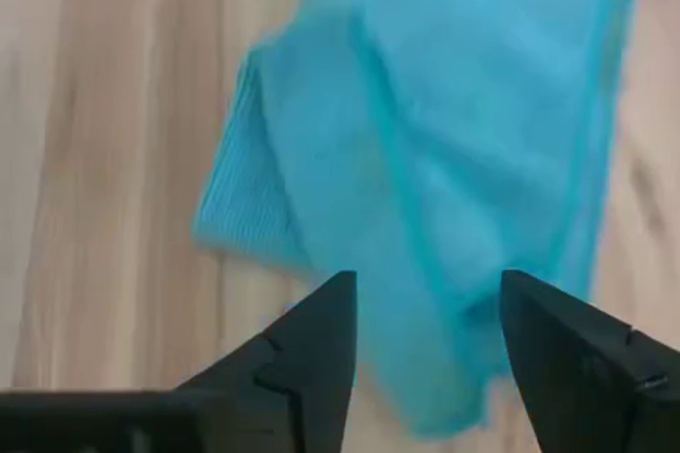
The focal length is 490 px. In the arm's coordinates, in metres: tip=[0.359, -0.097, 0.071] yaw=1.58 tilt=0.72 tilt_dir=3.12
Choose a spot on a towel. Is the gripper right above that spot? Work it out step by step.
Towel: pixel (427, 141)
Spot straight below the gripper: (406, 324)
Error right in the image ≈ 0.011 m
Error up in the image ≈ 0.076 m
Image right, in the arm's axes = (cos(yaw), sin(yaw)) = (cos(1.58), sin(1.58)) = (-0.009, 1.000)
Image up, in the arm's axes = (-sin(yaw), cos(yaw)) = (-1.000, -0.009)
Move = error right × image right + error up × image up = 0.011 × (-0.009, 1.000) + 0.076 × (-1.000, -0.009) = (-0.076, 0.010) m
Target = tip + move = (0.359, -0.097) + (-0.076, 0.010) = (0.283, -0.087) m
Distance to move = √((-0.076)² + 0.010²) = 0.077 m
Lined up (within 0.02 m)? 0.077 ≥ 0.02, so no
